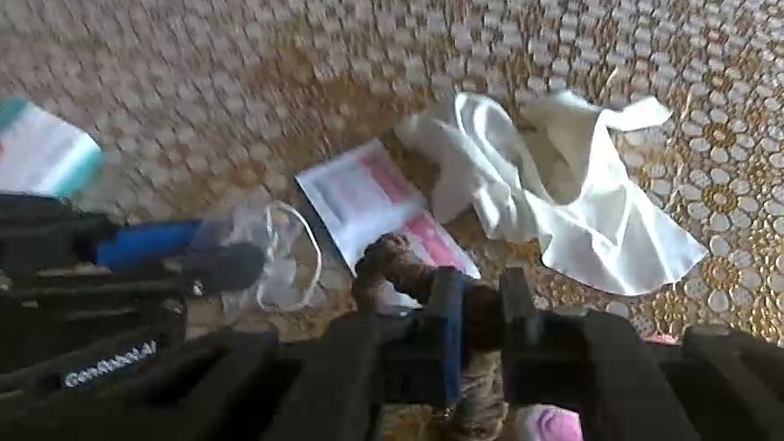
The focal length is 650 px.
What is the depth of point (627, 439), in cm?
6.6
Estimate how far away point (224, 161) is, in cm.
32.2
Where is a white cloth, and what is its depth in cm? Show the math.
Pixel: (557, 186)
Edge pixels: (551, 95), (552, 269)
Apparent size = √((552 - 551)² + (269 - 95)²) = 174 px
Real size ≈ 8.4 cm
Distance from the camera = focal length · real size / apparent size = 650 · 8.4 / 174 = 31.4 cm
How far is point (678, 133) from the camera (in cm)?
35.1
